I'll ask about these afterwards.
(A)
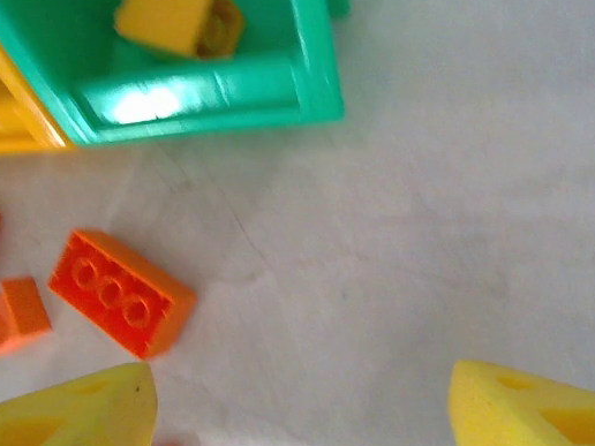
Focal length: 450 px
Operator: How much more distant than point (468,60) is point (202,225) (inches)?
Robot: 1.3 in
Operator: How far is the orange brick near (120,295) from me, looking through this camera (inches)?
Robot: 7.9 in
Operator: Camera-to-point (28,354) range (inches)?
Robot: 9.5 in
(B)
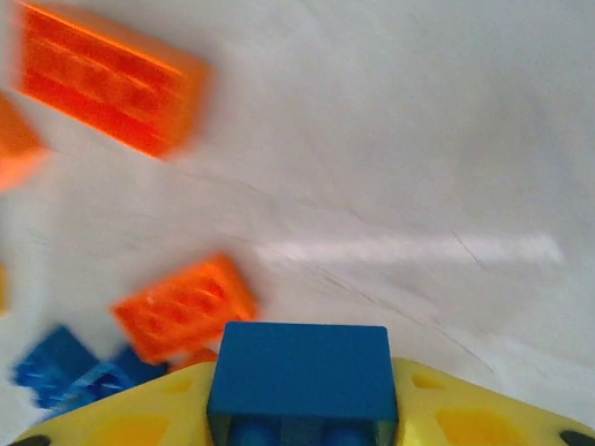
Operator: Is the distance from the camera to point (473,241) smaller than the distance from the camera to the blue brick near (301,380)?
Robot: no
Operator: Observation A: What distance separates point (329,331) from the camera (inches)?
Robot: 7.6 in
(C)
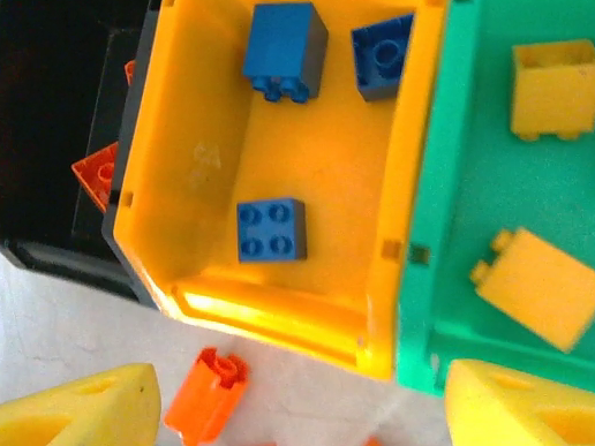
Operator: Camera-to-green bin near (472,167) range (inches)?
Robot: 8.5 in
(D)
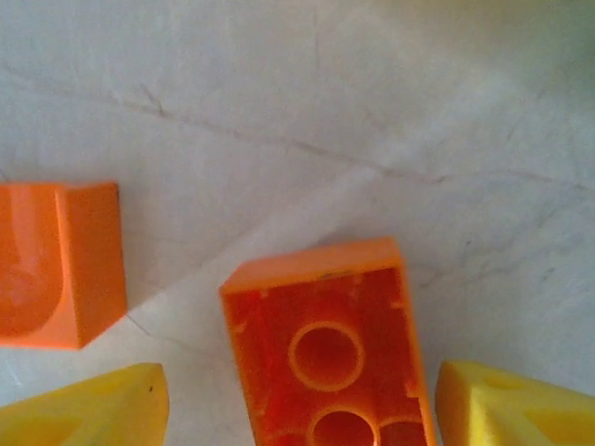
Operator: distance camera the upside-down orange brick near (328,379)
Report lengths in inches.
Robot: 3.2 in
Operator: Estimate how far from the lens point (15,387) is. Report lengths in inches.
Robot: 4.5 in
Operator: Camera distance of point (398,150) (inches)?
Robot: 3.6 in
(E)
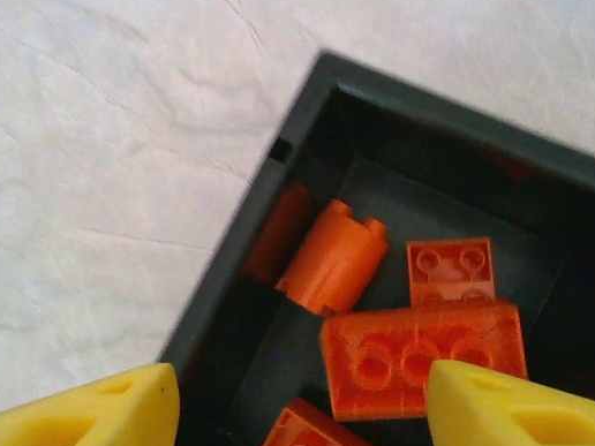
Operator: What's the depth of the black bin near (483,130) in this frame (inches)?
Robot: 5.0 in
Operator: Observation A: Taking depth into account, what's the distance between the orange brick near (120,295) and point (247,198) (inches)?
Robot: 2.8 in
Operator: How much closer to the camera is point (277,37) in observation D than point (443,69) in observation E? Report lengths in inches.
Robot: 4.7 in
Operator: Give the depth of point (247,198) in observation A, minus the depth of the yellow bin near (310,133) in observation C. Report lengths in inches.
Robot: -1.6 in
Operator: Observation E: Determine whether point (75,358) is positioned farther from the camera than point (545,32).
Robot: yes
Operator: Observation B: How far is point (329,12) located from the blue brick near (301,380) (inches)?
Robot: 4.3 in
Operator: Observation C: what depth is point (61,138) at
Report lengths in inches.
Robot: 11.2 in
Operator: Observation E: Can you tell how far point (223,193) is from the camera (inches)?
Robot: 8.9 in
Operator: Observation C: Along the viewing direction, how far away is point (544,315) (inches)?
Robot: 6.8 in
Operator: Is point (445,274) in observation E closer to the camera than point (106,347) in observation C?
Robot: yes
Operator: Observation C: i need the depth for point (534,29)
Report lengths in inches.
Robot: 8.2 in
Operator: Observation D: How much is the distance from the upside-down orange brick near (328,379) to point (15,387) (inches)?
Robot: 3.3 in
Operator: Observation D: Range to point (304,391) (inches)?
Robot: 3.3 in
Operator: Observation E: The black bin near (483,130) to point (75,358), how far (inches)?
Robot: 8.7 in
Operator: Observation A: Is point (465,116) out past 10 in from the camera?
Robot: no
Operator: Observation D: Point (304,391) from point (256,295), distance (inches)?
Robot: 0.8 in
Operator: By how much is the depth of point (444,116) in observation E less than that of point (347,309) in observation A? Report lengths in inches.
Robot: 2.5 in
